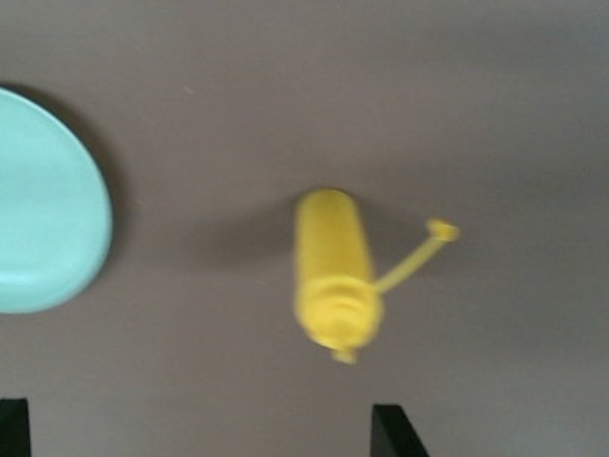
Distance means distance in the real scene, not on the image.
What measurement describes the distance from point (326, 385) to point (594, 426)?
0.851ft

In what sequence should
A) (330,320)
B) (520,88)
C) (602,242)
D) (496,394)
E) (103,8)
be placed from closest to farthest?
(330,320)
(103,8)
(520,88)
(602,242)
(496,394)

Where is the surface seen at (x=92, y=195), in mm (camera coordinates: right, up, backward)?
(-169, 26, -451)

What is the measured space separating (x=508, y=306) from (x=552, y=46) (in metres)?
0.219

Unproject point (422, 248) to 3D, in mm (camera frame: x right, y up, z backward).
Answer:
(95, -16, -490)

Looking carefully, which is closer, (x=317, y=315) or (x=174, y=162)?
(x=317, y=315)

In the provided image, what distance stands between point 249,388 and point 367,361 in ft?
0.374

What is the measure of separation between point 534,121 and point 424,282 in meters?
0.156

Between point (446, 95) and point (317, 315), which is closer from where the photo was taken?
point (317, 315)

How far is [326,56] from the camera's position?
422mm

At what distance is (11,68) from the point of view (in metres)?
0.415

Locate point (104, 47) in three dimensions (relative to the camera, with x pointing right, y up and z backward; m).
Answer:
(-0.147, 0.133, -0.411)

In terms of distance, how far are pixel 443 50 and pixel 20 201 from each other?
35.1cm

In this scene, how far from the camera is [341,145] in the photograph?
1.485 feet

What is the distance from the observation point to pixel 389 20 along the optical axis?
0.412 m

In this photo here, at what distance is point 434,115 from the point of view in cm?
44.4

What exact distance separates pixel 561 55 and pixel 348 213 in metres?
0.188

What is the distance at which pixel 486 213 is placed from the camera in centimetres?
48.1

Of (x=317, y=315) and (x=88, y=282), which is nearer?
(x=317, y=315)

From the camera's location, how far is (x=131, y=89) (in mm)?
426

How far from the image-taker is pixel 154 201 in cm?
46.8

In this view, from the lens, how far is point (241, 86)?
1.407 feet

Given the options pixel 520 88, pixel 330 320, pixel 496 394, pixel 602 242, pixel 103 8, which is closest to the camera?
pixel 330 320
